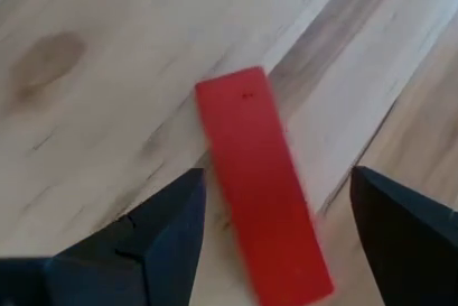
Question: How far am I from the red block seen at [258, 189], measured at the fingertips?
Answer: 0.010m.

